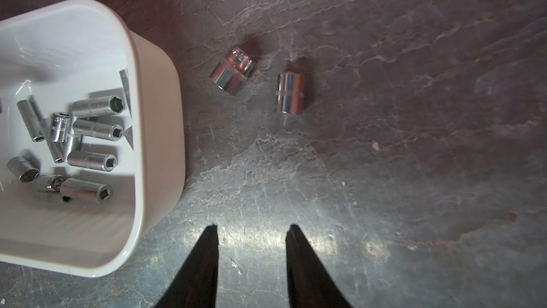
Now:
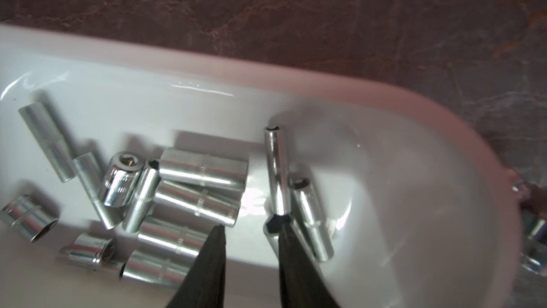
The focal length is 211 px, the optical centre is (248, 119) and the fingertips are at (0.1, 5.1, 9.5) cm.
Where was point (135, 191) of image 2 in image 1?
[66, 131]
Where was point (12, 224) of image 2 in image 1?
[12, 169]
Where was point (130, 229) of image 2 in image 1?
[66, 159]
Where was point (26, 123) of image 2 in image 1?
[19, 111]
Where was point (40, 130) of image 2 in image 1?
[24, 113]
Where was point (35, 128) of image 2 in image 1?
[22, 112]
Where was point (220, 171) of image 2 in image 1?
[96, 103]
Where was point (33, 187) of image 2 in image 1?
[28, 152]
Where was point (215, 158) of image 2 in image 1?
[99, 100]
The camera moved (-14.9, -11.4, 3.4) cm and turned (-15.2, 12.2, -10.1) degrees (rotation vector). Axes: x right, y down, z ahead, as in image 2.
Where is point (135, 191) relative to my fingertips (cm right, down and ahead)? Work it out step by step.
In image 1: (66, 131)
Lens distortion: small
Corrected for the turn = (66, 131) rotated by (15.2, -12.2, 10.1) degrees = (-38, 22)
Shift in x = -38 - 135 = -173 px
Pixels from centre = -38 - 248 = -286 px
Depth = (focal length * move right - pixels from centre * move ahead) / shift = (211 * (-14.9) - (-286) * 3.4) / (-173) = (-3143.9 - (-972.4)) / (-173) = -2171.5 / (-173) = 12.6 cm
Right of the camera ≈ -6.8 cm
Down from the camera ≈ 3.9 cm
Offset = (right, down, depth) - fingertips = (-6.8, 3.9, 12.6) - (0.1, 5.1, 9.5) = (-6.9, -1.2, 3.1) cm
If I closed now, would that point be between the fingertips? no
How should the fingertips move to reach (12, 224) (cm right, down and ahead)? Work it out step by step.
In image 1: (12, 169)
Lens distortion: small
Corrected for the turn = (12, 169) rotated by (15.2, -12.2, 10.1) degrees = (-124, 58)
Shift in y = 58 - 224 = -166 px
Pixels from centre = 58 - 119 = -61 px
Depth = (focal length * move down - pixels from centre * move ahead) / shift = (211 * (-11.4) - (-61) * 3.4) / (-166) = (-2405.4 - (-207.4)) / (-166) = -2198 / (-166) = 13.2 cm
Right of the camera ≈ -14.9 cm
Down from the camera ≈ 6.2 cm
Offset = (right, down, depth) - fingertips = (-14.9, 6.2, 13.2) - (0.1, 5.1, 9.5) = (-15.0, 1.1, 3.7) cm
If I closed now, would that point be between the fingertips? no
